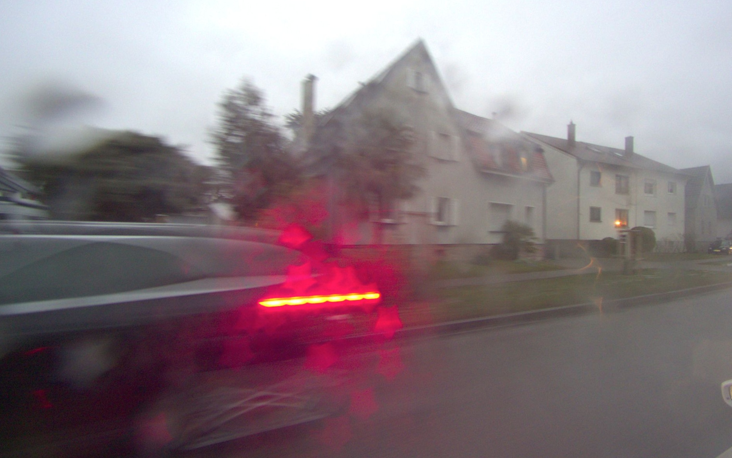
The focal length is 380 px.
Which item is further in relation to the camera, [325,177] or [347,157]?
[325,177]

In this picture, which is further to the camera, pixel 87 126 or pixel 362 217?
pixel 362 217

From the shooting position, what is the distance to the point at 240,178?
13.9 m

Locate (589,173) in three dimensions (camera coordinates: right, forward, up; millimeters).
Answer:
(18251, 31204, 4382)

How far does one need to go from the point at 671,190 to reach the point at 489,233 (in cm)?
2836

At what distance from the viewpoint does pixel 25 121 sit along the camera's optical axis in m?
10.3

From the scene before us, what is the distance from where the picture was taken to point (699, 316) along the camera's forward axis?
729 centimetres

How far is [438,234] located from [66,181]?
13506 mm

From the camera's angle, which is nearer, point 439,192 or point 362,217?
point 362,217

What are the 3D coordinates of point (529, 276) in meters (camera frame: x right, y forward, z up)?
(5.26, 12.29, -1.47)

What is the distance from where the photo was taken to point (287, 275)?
3.18 metres

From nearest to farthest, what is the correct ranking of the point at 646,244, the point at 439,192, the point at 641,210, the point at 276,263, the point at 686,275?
the point at 276,263 < the point at 686,275 < the point at 439,192 < the point at 646,244 < the point at 641,210

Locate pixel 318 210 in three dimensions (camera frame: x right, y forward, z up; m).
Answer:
(-1.60, 13.02, 0.60)

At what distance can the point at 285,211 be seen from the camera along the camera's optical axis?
12383 mm

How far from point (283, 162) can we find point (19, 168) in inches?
293

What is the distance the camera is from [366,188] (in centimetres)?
1502

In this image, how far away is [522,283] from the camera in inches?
422

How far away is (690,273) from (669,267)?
228 centimetres

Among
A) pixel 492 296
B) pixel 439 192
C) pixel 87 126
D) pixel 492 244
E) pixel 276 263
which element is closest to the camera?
pixel 276 263

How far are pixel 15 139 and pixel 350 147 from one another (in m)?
8.75

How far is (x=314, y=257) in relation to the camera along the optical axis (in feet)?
10.6

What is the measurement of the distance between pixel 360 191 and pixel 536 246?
11.2 metres

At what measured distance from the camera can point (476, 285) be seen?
997cm
